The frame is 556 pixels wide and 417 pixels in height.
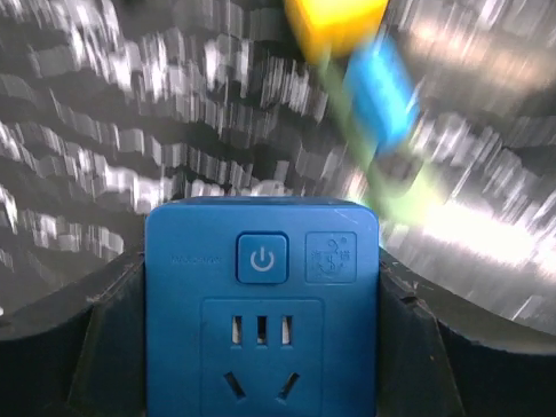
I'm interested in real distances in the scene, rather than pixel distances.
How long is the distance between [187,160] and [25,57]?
18.4 cm

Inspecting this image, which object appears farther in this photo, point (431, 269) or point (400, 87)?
point (431, 269)

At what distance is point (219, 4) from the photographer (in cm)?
39.2

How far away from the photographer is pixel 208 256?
0.11 m

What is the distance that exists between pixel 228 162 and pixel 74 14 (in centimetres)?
20.2

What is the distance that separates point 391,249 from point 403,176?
0.209 ft

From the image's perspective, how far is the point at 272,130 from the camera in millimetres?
382

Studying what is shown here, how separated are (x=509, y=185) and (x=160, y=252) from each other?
1.111ft

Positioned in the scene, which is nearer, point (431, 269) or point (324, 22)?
point (324, 22)

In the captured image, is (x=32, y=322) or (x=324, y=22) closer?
(x=32, y=322)

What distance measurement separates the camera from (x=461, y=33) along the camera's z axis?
0.38m

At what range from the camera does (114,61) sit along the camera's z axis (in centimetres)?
39.5

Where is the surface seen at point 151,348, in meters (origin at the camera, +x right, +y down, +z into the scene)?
(-0.031, 0.034, 0.110)

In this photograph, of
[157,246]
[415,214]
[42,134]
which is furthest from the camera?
[42,134]

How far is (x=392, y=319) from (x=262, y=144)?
0.29 meters

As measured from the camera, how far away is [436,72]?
0.38m

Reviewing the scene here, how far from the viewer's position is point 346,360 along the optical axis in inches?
4.36

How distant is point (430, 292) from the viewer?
99 mm

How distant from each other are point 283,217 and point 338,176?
270 mm

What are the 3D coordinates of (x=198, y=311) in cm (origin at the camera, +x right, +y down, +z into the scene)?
(-2.0, 2.5, 11.0)

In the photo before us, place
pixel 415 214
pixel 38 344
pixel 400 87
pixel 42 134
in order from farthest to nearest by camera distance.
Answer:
pixel 42 134
pixel 415 214
pixel 400 87
pixel 38 344

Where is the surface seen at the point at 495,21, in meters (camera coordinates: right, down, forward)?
(0.186, -0.159, 0.374)

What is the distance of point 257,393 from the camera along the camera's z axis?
0.357 feet
